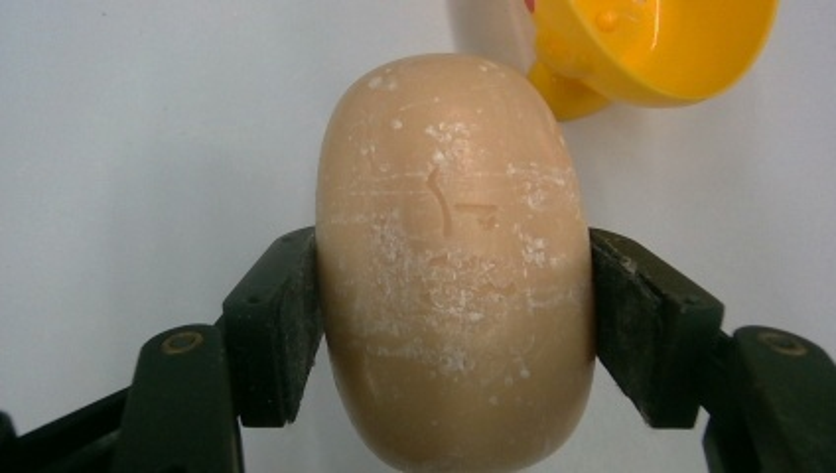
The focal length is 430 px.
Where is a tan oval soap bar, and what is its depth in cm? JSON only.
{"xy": [454, 237], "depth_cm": 7.3}
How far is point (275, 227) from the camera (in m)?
0.154
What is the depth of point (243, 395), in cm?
6.8
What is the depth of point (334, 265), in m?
0.082
